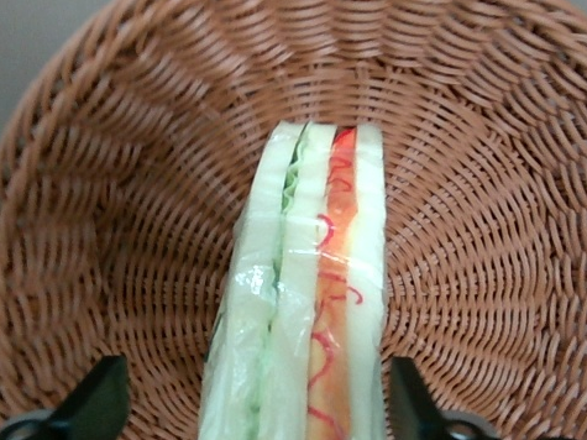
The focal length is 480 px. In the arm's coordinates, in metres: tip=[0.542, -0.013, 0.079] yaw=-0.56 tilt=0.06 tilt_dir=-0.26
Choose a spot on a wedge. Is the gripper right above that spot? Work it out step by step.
Wedge: pixel (257, 430)
Spot straight below the gripper: (261, 367)
Error right in the image ≈ -0.001 m
Error up in the image ≈ 0.003 m
Image right, in the arm's axes = (cos(yaw), sin(yaw)) = (cos(-0.56), sin(-0.56)) = (0.847, -0.531)
Image up, in the arm's axes = (-sin(yaw), cos(yaw)) = (0.531, 0.847)
Move = error right * image right + error up * image up = -0.001 * (0.847, -0.531) + 0.003 * (0.531, 0.847) = (0.001, 0.003) m
Target = tip + move = (0.542, -0.013) + (0.001, 0.003) = (0.543, -0.010) m
Length of the move = sqrt(0.001^2 + 0.003^2) = 0.003 m
Lined up (within 0.02 m)? 0.003 < 0.02, so yes
